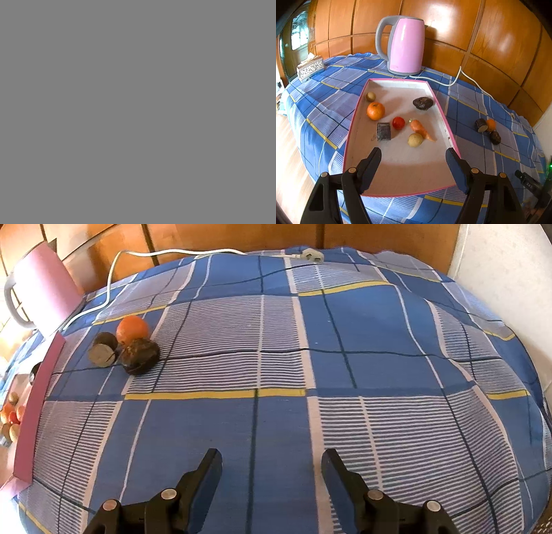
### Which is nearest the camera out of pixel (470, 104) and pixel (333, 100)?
pixel (333, 100)

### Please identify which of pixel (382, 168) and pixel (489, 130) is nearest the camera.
pixel (382, 168)

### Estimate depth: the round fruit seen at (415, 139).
approx. 183 millimeters

